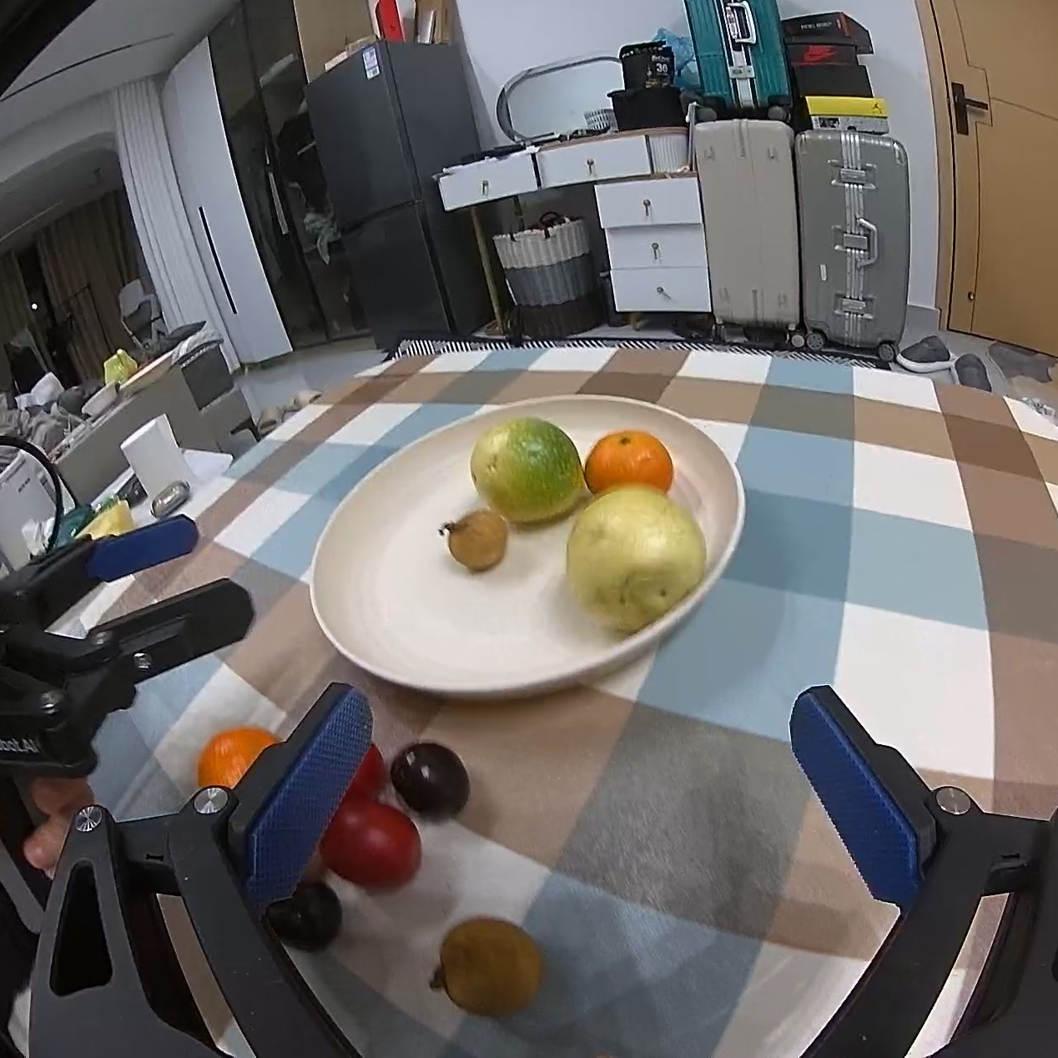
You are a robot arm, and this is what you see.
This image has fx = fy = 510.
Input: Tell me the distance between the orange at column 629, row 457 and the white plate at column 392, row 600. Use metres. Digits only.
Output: 0.125
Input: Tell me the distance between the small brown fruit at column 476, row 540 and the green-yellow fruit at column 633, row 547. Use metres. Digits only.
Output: 0.080
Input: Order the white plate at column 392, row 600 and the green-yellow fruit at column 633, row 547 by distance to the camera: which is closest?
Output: green-yellow fruit
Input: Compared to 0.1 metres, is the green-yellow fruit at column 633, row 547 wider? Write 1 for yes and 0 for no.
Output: 0
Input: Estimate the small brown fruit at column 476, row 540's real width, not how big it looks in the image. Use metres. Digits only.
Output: 0.027
